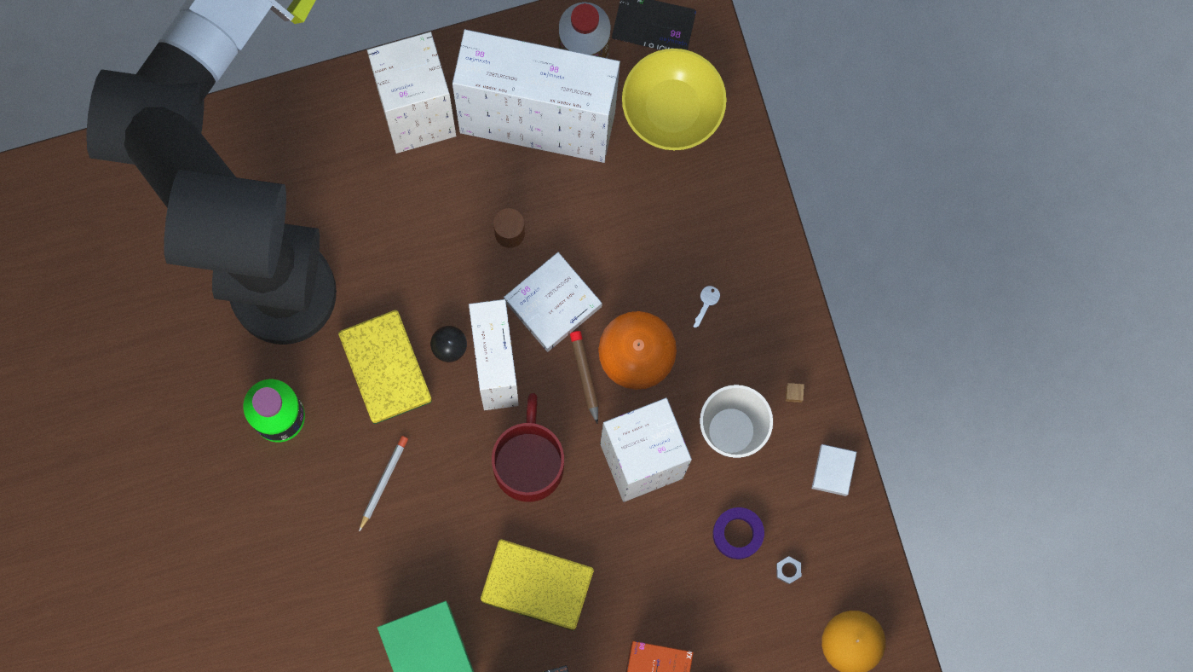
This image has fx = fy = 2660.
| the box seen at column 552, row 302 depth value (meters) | 2.90 |
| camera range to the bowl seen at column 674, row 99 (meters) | 2.96 |
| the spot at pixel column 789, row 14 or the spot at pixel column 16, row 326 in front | spot at pixel column 16, row 326 |
